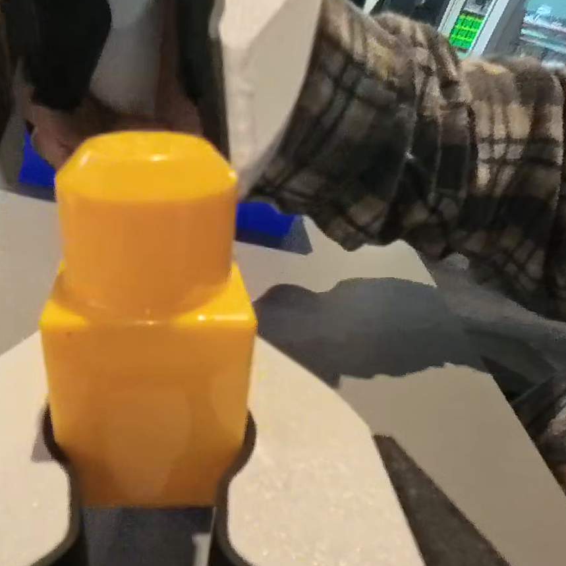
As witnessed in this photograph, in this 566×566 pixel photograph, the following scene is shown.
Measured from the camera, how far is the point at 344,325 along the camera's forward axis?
41.0cm

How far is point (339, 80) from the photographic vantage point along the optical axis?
262mm

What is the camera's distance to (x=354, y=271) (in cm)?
49.4

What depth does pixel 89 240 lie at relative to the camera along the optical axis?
0.230 ft

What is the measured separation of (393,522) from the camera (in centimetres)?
7.8

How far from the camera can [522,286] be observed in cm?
39.7

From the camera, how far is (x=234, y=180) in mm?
78
